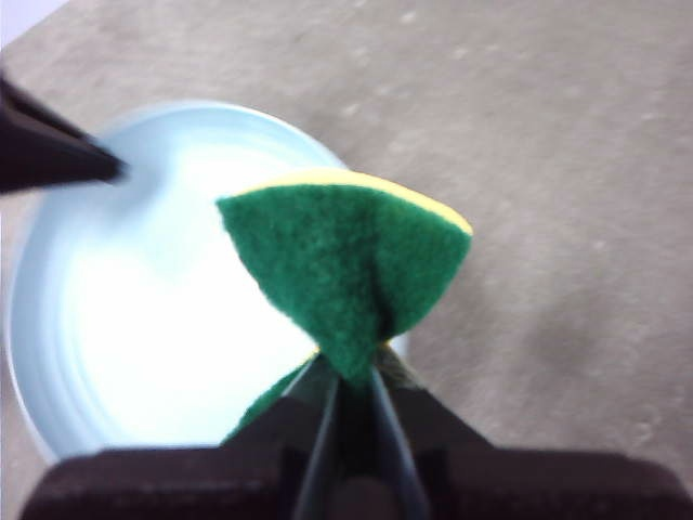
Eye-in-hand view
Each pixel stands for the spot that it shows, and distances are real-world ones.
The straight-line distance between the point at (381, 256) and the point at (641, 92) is 16.3 inches.
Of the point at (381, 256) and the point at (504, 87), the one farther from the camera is the point at (504, 87).
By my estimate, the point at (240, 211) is 4.4 inches from the camera.
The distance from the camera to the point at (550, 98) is 17.1 inches.
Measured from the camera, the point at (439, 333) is 13.4 inches away.
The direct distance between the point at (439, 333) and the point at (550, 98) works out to 9.6 inches.
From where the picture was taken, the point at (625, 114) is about 16.2 inches away.
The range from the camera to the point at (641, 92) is 16.6 inches.
